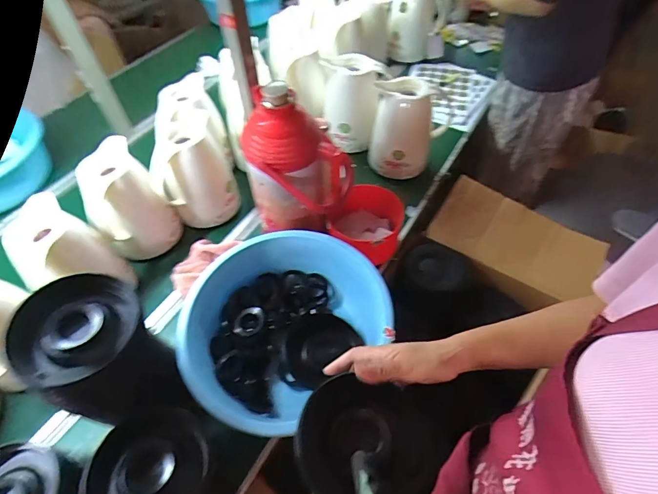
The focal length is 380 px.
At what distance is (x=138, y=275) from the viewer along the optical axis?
0.95 metres

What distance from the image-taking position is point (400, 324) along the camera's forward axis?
1008mm

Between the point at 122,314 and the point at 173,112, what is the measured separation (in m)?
0.61

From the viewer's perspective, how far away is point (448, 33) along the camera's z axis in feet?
5.36

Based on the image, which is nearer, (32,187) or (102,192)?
(102,192)

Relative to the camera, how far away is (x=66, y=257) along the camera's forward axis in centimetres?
70.8

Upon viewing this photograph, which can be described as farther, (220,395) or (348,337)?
(348,337)

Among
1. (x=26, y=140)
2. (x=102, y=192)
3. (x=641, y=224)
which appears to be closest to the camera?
(x=102, y=192)

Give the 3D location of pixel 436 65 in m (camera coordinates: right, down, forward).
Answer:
(0.403, -0.681, 1.422)

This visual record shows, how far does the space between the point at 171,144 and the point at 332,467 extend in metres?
0.73

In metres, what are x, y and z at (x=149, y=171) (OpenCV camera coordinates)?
(-0.413, -0.173, 0.872)

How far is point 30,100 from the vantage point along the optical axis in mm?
1489

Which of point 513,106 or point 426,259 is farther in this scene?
point 513,106

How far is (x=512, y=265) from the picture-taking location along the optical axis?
0.97 m

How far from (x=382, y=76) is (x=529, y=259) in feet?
2.08

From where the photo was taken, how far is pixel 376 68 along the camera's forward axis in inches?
41.53

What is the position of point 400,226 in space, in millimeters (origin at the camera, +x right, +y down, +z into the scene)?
(184, -54, 982)

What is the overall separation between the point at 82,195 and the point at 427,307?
83.1 centimetres

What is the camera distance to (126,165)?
0.84 metres

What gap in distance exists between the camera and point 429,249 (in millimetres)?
959

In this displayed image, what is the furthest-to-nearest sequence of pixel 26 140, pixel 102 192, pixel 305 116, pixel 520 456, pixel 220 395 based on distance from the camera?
pixel 26 140 > pixel 102 192 > pixel 305 116 > pixel 220 395 > pixel 520 456

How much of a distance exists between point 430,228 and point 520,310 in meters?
0.30

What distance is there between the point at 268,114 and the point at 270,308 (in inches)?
15.14
